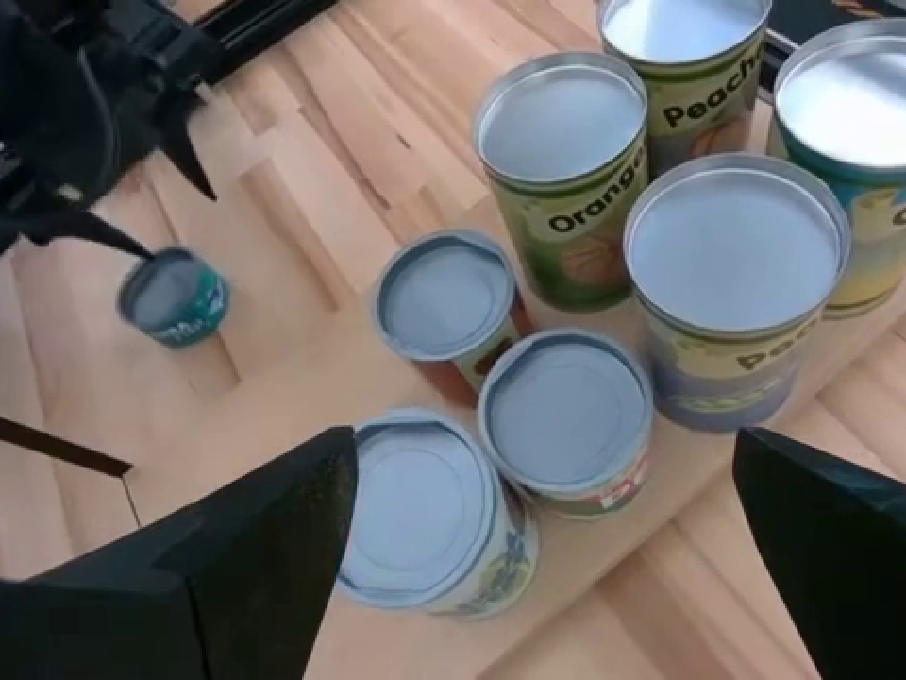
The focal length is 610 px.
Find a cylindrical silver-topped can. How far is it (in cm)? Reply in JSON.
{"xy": [738, 227], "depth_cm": 20.1}
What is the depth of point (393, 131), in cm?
46.8
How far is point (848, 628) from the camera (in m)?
0.08
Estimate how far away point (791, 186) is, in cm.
20.3
